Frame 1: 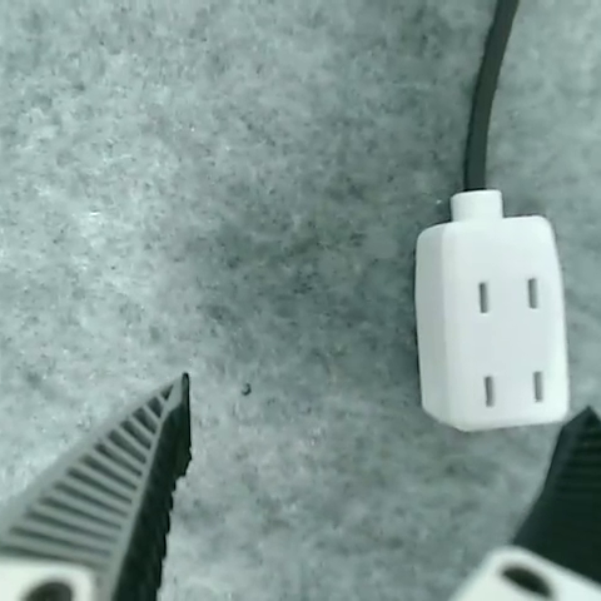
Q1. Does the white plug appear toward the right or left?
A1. right

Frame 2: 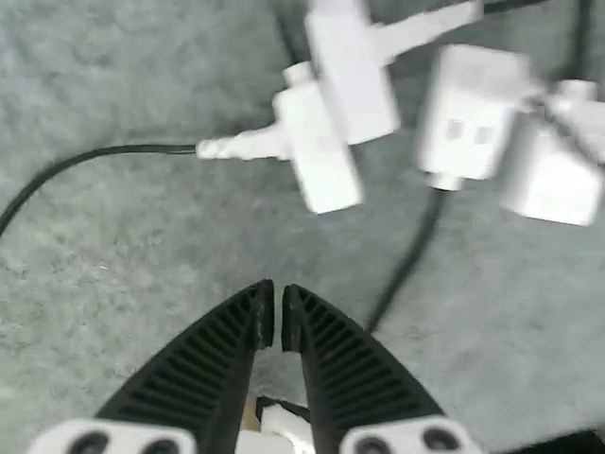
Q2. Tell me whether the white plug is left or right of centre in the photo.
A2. right

